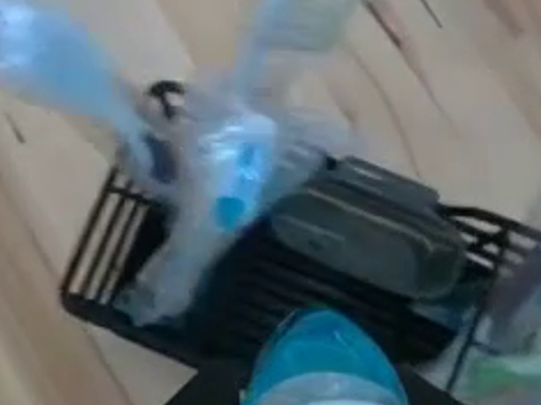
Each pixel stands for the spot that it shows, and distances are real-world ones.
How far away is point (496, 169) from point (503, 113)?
0.081ft

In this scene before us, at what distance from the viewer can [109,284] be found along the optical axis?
0.31 metres

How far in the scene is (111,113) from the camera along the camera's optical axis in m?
0.16

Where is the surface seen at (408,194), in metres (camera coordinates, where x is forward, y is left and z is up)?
(0.227, -0.041, 0.002)

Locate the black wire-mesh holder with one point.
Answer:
(282,274)

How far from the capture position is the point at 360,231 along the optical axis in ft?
0.75

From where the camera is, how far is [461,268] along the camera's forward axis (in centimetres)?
23.3

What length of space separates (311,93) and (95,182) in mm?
101

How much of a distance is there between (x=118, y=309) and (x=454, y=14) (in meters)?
0.19

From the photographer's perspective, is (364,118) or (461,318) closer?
(461,318)

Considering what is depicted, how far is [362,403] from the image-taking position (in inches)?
2.59

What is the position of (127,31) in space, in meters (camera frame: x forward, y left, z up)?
(0.333, 0.063, 0.075)

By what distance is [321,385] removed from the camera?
0.07 meters

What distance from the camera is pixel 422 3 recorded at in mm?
340

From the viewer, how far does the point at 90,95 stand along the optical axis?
14.6cm

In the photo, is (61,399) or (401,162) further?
(401,162)

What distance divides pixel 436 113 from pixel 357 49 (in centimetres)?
4.4

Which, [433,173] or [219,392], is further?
[433,173]
